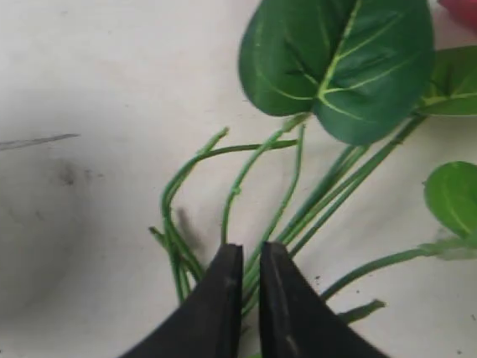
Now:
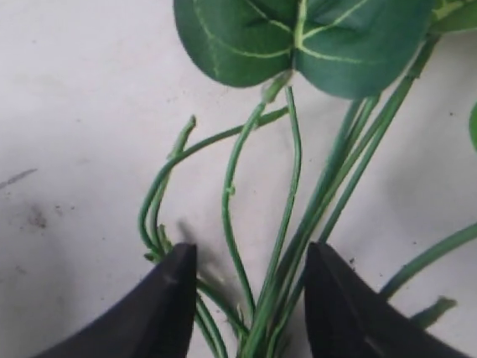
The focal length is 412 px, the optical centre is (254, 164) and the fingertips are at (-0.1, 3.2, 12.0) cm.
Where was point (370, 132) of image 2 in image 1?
[352, 178]
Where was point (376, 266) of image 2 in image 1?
[334, 275]
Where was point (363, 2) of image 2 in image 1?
[374, 79]
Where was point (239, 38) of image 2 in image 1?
[279, 80]
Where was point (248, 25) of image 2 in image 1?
[288, 73]
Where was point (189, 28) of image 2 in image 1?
[245, 63]
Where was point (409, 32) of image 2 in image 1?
[401, 108]
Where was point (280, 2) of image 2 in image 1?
[315, 63]
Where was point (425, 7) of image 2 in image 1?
[417, 93]
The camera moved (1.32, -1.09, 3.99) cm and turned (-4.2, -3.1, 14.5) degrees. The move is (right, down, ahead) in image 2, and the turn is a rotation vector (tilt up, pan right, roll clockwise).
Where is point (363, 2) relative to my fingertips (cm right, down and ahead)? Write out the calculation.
Same point in image 1: (374, 79)
Lens distortion: small, but the point shifts too little to triangulate reliably
Depth by eye ~ 11.5 cm
Right of the camera = (x - centre x) * depth / focal length = (363 - 254) * 11.5 / 412 = 3.0 cm
Down from the camera = (y - centre y) * depth / focal length = (2 - 164) * 11.5 / 412 = -4.5 cm
Offset = (right, down, depth) - fingertips = (3.0, -4.5, 11.5) - (-0.1, 3.2, 12.0) = (3.1, -7.7, -0.5) cm
Would closing now pinch that exact spot? no
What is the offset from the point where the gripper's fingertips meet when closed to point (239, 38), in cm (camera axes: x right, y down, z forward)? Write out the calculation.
Same point in image 1: (279, 80)
Lens distortion: small
With the camera's turn undone = (279, 80) rotated by (4.2, 3.1, -14.5) degrees = (276, 41)
Parallax in x = 276 - 239 = 37 px
Pixels from centre = 276 - 254 = 22 px
Depth = (focal length * move right - pixels from centre * move ahead) / parallax = (412 * 1.32 - 22 * 3.99) / 37 = (543.84 - 87.78) / 37 = 456.06 / 37 = 12.3 cm
Right of the camera = (x - centre x) * depth / focal length = (239 - 254) * 12.3 / 412 = -0.4 cm
Down from the camera = (y - centre y) * depth / focal length = (38 - 164) * 12.3 / 412 = -3.8 cm
Offset = (right, down, depth) - fingertips = (-0.4, -3.8, 12.3) - (-0.1, 3.2, 12.0) = (-0.3, -7.0, 0.3) cm
Would closing now pinch that exact spot? no
